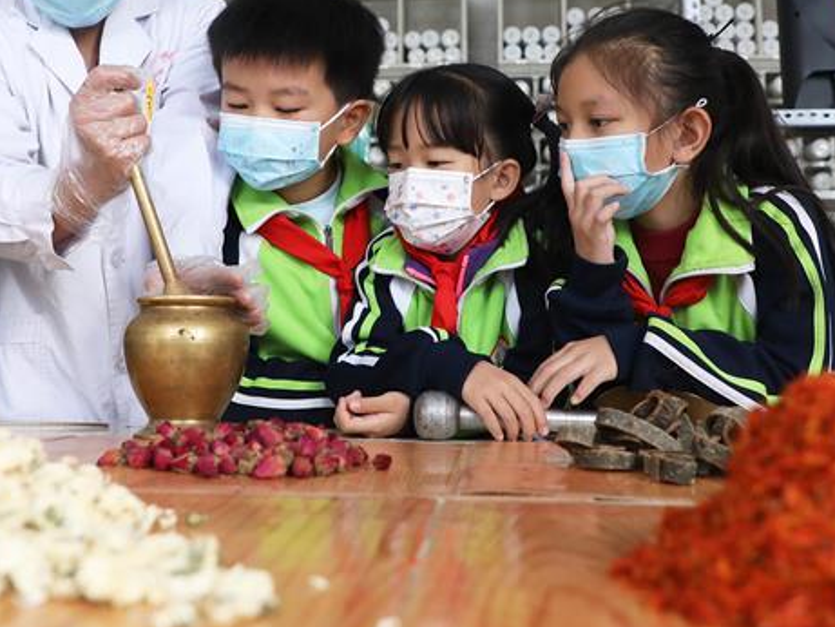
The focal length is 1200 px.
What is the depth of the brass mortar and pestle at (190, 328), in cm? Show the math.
Endpoints: (135, 167), (213, 424)
True size: about 28.9 cm
Size in the image = sqrt((213 - 135)^2 + (424 - 167)^2) = 269 px
Depth = focal length * true size / size in the image = 1200 * 28.9 / 269 = 128.9 cm
